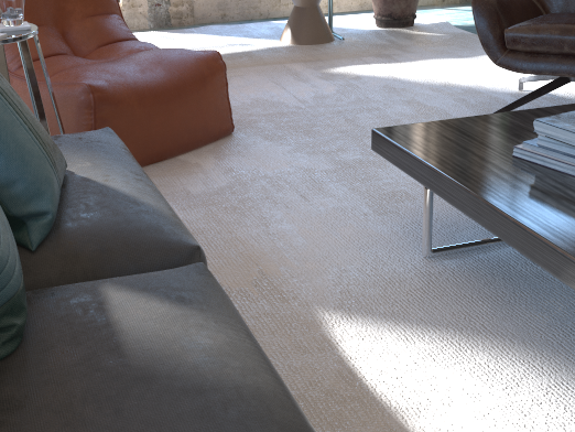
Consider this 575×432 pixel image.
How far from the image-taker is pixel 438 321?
247 cm

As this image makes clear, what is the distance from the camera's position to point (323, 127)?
4.11 metres

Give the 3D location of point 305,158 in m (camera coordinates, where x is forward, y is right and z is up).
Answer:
(3.71, 0.07, 0.22)

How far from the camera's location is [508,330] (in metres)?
2.42

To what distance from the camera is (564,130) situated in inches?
101

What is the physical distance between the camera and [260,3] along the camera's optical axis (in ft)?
21.2

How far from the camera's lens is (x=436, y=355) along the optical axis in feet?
7.59

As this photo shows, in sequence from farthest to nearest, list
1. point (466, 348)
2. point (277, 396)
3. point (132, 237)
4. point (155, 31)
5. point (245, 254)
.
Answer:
1. point (155, 31)
2. point (245, 254)
3. point (466, 348)
4. point (132, 237)
5. point (277, 396)

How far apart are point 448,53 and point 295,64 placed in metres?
0.88

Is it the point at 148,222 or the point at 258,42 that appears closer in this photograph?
the point at 148,222

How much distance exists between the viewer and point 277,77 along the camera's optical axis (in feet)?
16.1

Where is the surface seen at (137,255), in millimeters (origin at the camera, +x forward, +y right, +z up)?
(2060, -316, -82)

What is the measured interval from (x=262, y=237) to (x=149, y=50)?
1.34m

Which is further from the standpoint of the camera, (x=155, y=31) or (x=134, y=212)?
(x=155, y=31)

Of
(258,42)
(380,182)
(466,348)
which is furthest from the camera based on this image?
(258,42)

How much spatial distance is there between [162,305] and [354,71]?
3.39 meters

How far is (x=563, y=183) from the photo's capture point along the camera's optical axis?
8.24 feet

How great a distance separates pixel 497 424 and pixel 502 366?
236 millimetres

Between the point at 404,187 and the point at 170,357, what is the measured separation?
1914mm

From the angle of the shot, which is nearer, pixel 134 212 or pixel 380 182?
pixel 134 212

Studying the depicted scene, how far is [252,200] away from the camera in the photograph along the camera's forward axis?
10.9ft

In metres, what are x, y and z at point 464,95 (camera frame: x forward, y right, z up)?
(4.54, 0.83, 0.56)

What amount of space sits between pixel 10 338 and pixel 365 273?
130 centimetres
